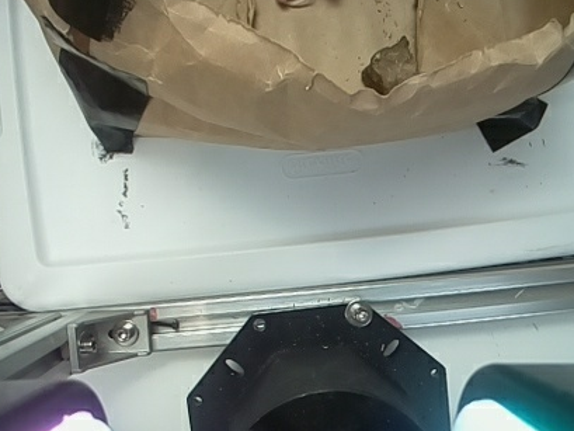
Q: Estimate the camera's range to point (296,209). Use meters.
A: 0.271m
Q: what is distance between the rock seen at (393,63) and point (128,280)
Use meters. Don't guess: give "skip" if it isn't shown.
A: 0.195m
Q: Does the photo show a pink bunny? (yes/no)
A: no
